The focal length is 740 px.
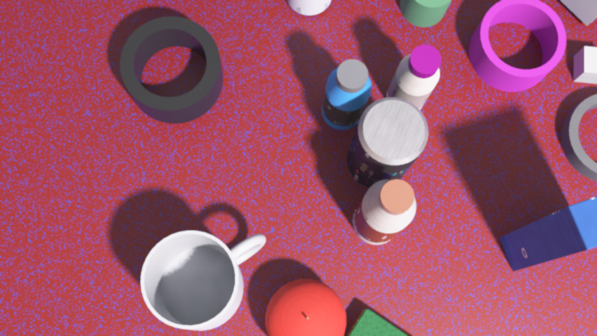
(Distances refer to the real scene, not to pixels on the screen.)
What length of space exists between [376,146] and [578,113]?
26.2cm

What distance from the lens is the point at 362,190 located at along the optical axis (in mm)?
800

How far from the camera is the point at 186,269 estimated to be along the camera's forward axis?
2.530 feet

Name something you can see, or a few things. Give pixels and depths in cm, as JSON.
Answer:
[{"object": "box", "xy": [553, 236], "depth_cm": 65.4}, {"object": "bottle", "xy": [384, 211], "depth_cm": 66.7}]

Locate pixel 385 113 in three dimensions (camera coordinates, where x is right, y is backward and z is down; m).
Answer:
(0.081, -0.693, -0.051)

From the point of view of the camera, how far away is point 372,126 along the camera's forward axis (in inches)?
27.14

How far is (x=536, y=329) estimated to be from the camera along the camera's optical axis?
77.2 cm

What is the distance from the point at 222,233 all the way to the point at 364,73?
228 mm

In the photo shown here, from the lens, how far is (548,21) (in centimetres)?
80.7

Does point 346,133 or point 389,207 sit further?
point 346,133

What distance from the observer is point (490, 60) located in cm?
78.7

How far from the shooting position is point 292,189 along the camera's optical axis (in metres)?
0.80

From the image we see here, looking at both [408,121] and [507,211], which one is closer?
[408,121]

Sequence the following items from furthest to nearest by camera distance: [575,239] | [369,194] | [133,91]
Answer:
[133,91] → [369,194] → [575,239]

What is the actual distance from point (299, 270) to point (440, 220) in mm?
160

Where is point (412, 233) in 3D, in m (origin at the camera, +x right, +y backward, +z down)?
(0.122, -0.791, 0.069)

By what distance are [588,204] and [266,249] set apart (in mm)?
328

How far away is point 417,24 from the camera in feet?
2.76
